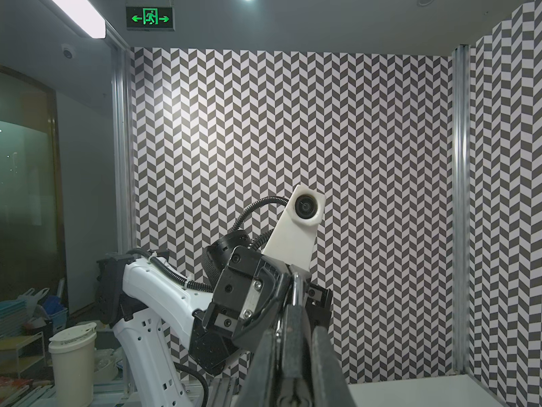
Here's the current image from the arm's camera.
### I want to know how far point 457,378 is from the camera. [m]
0.599

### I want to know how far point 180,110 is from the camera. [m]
0.720

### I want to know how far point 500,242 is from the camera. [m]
0.567

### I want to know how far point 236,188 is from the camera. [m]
0.712

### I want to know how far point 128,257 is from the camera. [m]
0.401

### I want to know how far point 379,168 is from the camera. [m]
0.705

